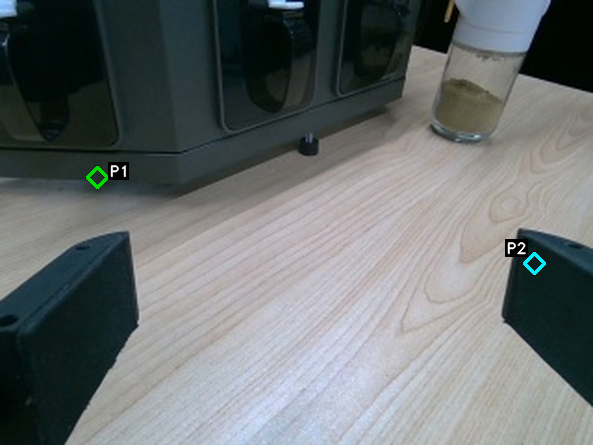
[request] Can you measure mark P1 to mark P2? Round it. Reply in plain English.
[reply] I get 24 cm.
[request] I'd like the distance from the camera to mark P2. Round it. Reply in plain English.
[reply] Depth: 9 cm.
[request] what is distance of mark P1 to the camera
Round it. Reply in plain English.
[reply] It's about 25 cm away.
